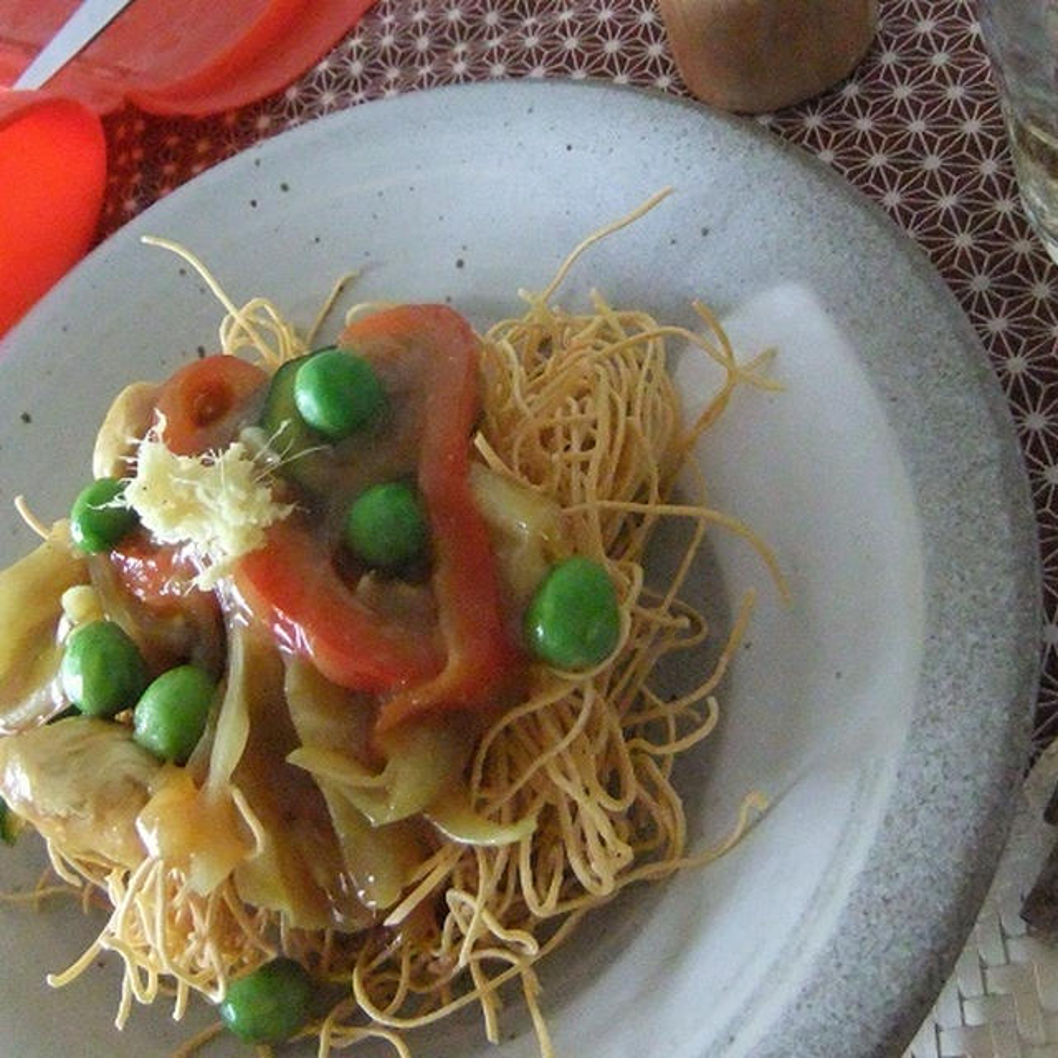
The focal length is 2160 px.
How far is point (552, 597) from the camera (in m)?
0.265
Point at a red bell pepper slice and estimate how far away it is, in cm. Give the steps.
Position in the image: (448, 514)
Edge pixels: (428, 306), (468, 706)
Size in pixels = sqrt((468 - 428)^2 + (706 - 306)^2) = 402 px
True size: about 5.1 cm
Distance = focal length * true size / size in pixels = 2160 * 5.1 / 402 = 27.4 cm
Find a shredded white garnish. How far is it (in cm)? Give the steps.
Position in the image: (204, 501)
Edge pixels: (136, 463), (263, 536)
Size in pixels = sqrt((263 - 136)^2 + (536 - 463)^2) = 146 px
True size: about 1.8 cm
Distance = focal length * true size / size in pixels = 2160 * 1.8 / 146 = 26.6 cm
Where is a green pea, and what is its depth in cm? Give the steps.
Position in the image: (574, 615)
Edge pixels: (562, 668), (586, 559)
Size in pixels = sqrt((586 - 562)^2 + (668 - 559)^2) = 112 px
True size: about 1.4 cm
Distance = focal length * true size / size in pixels = 2160 * 1.4 / 112 = 27.0 cm
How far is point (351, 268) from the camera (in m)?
0.327
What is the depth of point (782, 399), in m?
0.279
